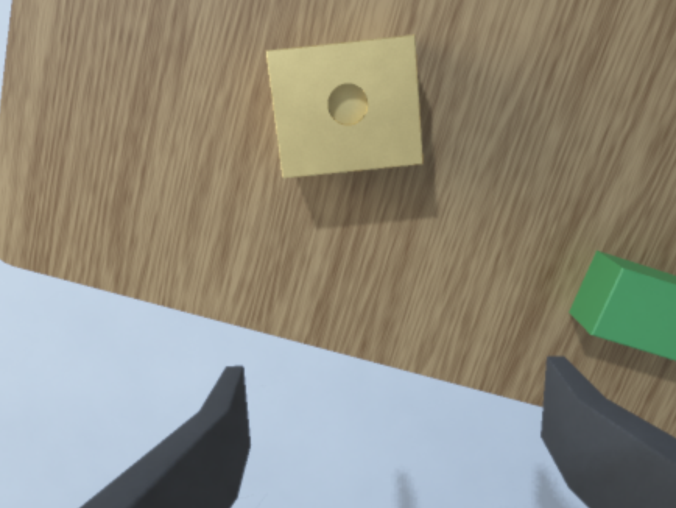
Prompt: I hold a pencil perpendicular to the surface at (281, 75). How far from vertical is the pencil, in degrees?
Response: 0

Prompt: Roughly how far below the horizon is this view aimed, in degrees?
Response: 76

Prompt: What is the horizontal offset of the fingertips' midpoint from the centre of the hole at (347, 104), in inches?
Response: 2.5

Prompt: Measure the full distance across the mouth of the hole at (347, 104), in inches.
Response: 0.7

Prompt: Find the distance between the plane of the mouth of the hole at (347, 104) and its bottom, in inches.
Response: 0.4

